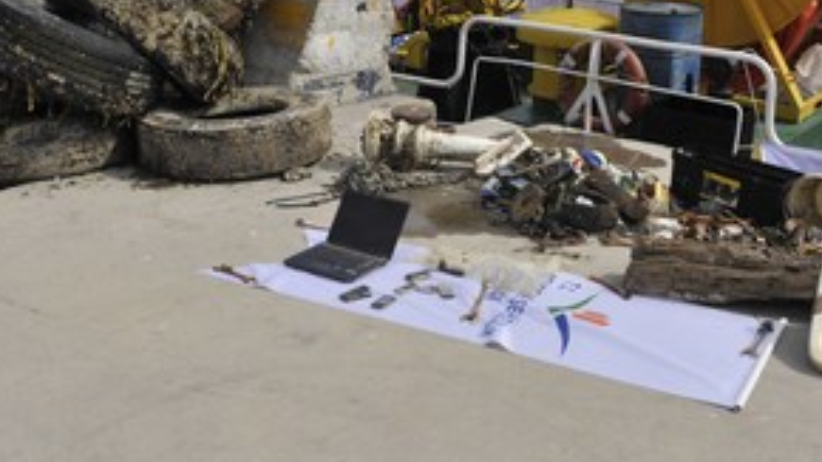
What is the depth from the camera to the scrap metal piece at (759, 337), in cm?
378.2
